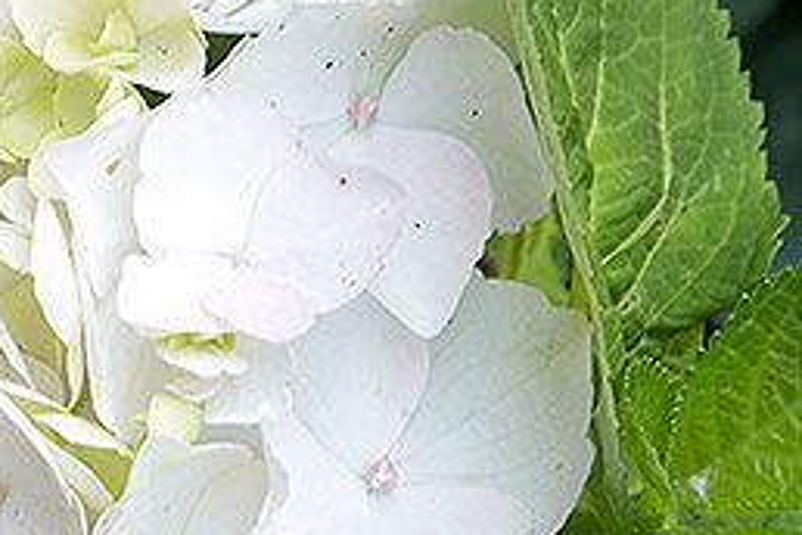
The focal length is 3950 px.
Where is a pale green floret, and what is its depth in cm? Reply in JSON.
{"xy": [110, 23], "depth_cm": 44.5}
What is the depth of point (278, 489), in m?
0.425
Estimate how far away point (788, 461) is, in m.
0.458
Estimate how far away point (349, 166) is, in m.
0.438
